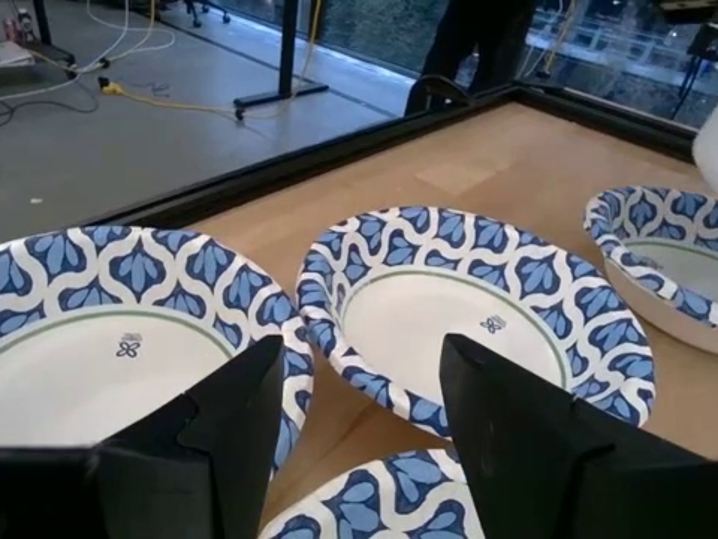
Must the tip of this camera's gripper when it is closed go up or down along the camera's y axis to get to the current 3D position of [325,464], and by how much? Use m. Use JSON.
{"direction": "down", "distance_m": 0.067}

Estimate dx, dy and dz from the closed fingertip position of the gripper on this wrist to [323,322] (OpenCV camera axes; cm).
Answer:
(-1.8, 0.5, 11.8)

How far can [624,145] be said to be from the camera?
63.6cm

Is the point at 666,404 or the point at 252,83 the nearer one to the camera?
the point at 666,404

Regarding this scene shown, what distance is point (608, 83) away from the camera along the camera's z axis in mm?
2955

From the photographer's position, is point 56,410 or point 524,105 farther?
point 524,105

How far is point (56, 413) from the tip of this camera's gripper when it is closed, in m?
0.175

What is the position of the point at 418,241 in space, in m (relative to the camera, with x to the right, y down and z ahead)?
(0.039, -0.019, 0.332)

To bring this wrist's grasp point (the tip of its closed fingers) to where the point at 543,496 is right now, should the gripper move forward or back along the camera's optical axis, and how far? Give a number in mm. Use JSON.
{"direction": "back", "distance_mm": 41}

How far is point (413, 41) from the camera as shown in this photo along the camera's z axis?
3.296m

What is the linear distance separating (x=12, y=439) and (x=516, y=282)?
0.952ft

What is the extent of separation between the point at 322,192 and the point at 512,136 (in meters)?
0.299

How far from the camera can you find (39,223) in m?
1.641

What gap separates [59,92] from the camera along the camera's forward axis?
2.485m

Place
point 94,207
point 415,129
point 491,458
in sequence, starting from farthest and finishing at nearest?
point 94,207 > point 415,129 > point 491,458

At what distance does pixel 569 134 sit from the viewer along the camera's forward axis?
63.2cm

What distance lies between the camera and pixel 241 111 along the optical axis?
2620mm

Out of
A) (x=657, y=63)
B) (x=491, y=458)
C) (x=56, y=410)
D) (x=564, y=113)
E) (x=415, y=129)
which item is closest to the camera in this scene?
(x=491, y=458)

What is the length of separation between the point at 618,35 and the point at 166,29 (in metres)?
3.048

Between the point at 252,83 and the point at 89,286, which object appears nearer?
the point at 89,286

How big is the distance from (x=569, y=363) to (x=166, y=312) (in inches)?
9.02

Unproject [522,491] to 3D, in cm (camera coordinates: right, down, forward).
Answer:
(2.4, 3.3, 7.4)

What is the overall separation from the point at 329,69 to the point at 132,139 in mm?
1657

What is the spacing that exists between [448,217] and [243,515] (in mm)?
284

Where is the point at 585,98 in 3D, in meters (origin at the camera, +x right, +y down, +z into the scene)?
(0.325, -0.247, 0.724)

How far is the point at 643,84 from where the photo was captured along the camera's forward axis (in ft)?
9.426

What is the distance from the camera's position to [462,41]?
1.859 metres
